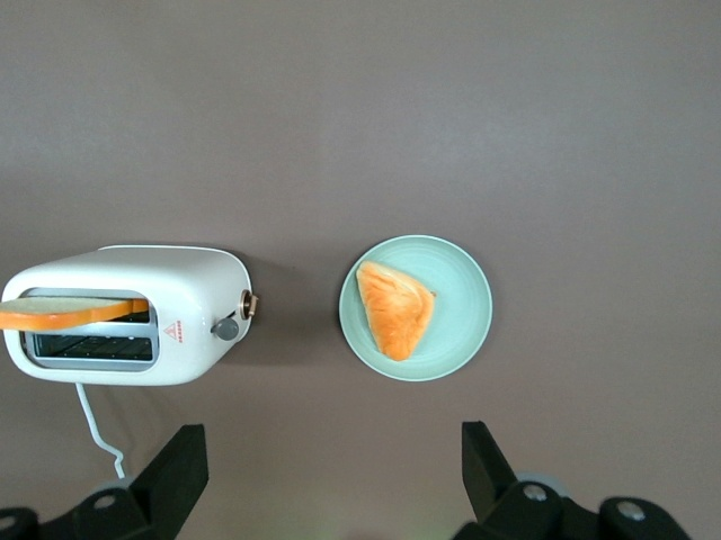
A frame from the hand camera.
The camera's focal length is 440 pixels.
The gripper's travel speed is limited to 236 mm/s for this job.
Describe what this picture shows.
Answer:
A white toaster with a slice of bread in one slot sits on a plain grey-brown surface beside a light green-blue plate holding a golden piece of bread or pastry, with two black gripper parts at the bottom edge.
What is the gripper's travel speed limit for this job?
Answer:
The travel speed limit is 236 mm/s.
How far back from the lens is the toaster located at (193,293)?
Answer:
Looking through the camera, the toaster located at (193,293) is about 44.1 centimeters away.
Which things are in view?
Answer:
Toaster, bread slice, plate, bread or pastry piece, power cord, black grippers
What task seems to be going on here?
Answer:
The robot seems to be handling bread with a toaster and a plate.
